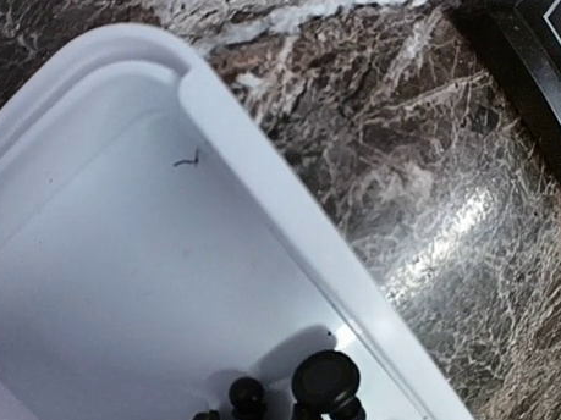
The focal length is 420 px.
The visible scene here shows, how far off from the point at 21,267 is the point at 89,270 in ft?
0.054

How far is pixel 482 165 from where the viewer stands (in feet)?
0.338

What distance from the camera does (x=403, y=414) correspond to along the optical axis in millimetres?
104

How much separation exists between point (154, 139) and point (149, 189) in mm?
10

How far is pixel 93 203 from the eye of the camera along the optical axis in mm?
81

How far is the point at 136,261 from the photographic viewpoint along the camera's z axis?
8.5 cm

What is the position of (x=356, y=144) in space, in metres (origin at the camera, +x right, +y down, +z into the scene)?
(0.018, -0.015, 0.095)

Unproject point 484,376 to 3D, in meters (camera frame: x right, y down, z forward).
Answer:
(0.065, 0.052, 0.115)

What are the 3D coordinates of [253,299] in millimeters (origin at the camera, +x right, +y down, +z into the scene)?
(-6, 20, 91)

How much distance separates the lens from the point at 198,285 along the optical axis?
8.8 cm

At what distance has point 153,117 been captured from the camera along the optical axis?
81 mm

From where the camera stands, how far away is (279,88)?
90 millimetres

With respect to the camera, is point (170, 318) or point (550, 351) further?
point (550, 351)

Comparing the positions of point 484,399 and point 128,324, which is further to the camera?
point 484,399

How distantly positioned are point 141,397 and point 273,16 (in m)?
0.094

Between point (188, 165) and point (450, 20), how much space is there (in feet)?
0.249

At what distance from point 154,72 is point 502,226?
0.331 ft

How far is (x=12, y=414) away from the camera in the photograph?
0.256 ft

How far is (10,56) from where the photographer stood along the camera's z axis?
77 mm

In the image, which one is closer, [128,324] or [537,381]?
[128,324]

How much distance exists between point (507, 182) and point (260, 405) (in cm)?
8.7
